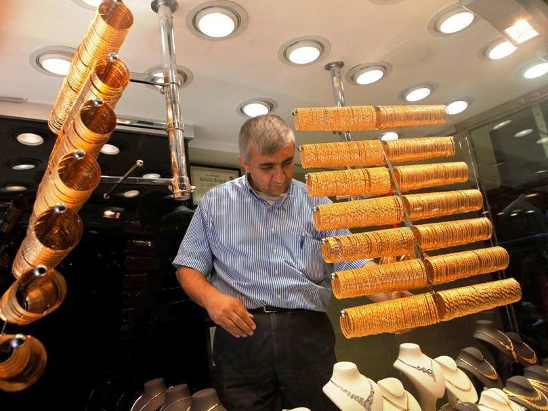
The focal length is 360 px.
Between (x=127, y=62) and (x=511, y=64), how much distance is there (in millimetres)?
1295

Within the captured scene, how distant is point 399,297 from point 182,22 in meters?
0.93

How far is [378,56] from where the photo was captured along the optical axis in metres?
1.28

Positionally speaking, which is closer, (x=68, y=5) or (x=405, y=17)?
(x=68, y=5)

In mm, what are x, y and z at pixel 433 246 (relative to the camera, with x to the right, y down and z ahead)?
(386, 100, 875)

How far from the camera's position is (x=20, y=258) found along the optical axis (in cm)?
48

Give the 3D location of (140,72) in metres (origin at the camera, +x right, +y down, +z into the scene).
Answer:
(-0.45, -0.44, 1.18)

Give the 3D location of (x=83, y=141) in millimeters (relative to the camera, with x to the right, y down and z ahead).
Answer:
(-272, -92, 505)

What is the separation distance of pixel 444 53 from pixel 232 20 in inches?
31.9

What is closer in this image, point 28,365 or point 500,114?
point 28,365

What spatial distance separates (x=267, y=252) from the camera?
3.24 feet

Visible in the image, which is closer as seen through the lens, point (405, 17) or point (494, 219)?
point (405, 17)

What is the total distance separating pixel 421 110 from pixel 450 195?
26 centimetres

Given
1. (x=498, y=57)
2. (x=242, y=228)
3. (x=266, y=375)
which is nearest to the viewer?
(x=266, y=375)

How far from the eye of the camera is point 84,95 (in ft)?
1.82

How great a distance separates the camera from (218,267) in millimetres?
1039

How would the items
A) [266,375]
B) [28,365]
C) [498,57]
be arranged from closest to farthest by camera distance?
1. [28,365]
2. [266,375]
3. [498,57]

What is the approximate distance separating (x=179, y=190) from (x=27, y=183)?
658 millimetres

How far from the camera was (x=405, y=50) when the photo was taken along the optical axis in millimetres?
1269

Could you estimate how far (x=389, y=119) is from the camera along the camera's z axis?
0.99 meters

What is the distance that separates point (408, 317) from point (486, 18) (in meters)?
0.71

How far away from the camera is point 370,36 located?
1175 millimetres

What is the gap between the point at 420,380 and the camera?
2.45 ft
